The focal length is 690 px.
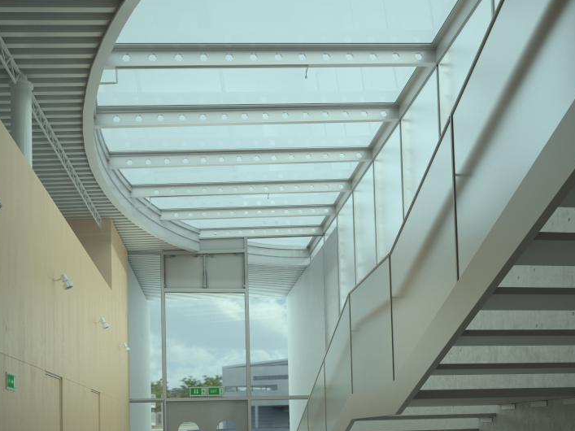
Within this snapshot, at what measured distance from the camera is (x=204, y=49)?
916cm

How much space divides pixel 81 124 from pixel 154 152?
100 inches

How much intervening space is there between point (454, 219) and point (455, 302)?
483 mm

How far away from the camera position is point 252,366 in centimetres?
1645

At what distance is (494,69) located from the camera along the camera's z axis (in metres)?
3.65

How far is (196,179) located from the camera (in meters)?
13.8

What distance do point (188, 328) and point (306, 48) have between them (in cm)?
898

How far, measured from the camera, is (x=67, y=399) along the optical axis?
865cm

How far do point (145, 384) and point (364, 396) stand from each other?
11.1 metres

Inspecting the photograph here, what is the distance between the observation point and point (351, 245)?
14.3 meters

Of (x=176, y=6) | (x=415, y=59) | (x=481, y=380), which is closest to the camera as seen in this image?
(x=481, y=380)

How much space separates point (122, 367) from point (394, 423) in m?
6.76

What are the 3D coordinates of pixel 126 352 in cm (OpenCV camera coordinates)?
(-366, 306, 1563)

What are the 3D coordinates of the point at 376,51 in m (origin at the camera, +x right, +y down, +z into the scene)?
(1.14, -1.98, 9.48)

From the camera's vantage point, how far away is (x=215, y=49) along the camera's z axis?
30.1 feet

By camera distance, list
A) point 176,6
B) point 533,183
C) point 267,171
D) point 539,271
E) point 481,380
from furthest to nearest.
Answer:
point 267,171 → point 176,6 → point 481,380 → point 539,271 → point 533,183

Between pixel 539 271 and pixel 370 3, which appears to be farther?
pixel 370 3

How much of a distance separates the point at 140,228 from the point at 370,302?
32.0 ft

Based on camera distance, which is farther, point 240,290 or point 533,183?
point 240,290

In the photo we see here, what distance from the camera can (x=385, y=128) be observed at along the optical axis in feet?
39.3

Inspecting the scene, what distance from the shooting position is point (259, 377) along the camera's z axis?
1639 centimetres

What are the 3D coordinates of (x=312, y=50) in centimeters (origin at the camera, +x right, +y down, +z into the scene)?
(33, -196, 936)

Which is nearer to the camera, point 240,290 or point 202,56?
point 202,56
